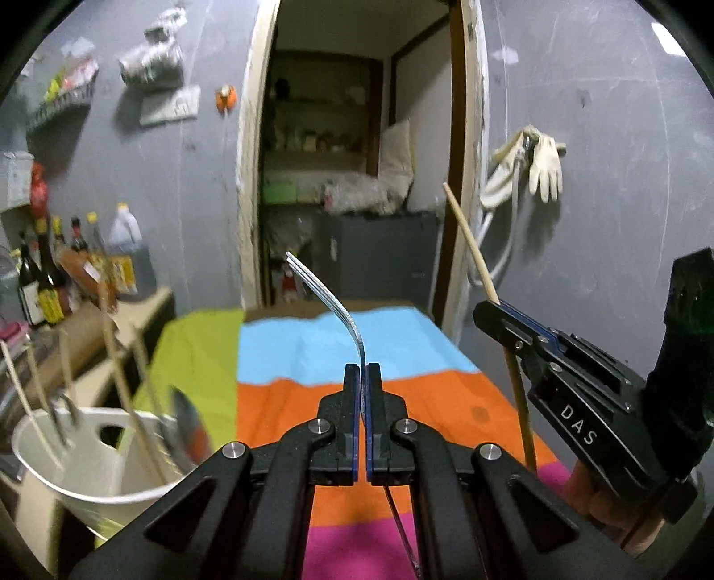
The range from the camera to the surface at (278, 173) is 1.75 m.
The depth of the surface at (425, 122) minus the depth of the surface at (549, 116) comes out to 0.70 m.
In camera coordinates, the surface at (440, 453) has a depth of 0.06 m.
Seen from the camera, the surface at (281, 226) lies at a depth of 1.85 m.
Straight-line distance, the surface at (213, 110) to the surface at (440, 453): 0.78 m.
